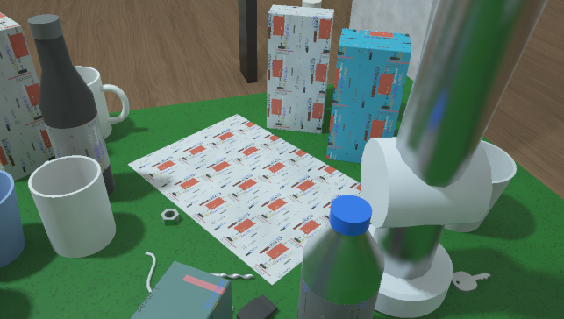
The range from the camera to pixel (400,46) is 56.4cm.
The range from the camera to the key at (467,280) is 48.8cm.
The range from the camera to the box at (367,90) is 59.1cm.
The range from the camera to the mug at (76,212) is 46.4cm.
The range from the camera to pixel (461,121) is 32.4cm.
